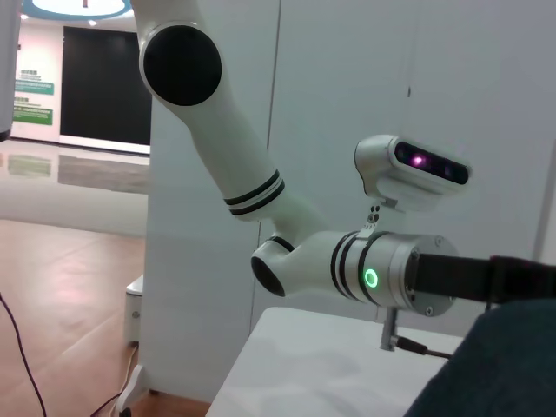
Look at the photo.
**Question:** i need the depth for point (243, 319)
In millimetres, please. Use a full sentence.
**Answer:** The estimated depth of point (243, 319) from the camera is 1619mm.

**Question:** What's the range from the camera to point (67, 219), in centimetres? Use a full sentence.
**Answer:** Looking through the camera, point (67, 219) is about 374.1cm away.

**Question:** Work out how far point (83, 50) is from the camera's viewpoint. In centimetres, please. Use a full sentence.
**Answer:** From the viewpoint of this photo, point (83, 50) is 541.3cm away.

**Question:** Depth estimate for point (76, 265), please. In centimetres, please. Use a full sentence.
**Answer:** The z-distance from the camera to point (76, 265) is 304.6cm.

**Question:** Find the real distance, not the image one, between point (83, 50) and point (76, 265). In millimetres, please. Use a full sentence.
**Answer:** The Euclidean distance from point (83, 50) to point (76, 265) measures 3179mm.

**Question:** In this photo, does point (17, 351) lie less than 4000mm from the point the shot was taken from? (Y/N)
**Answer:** Y

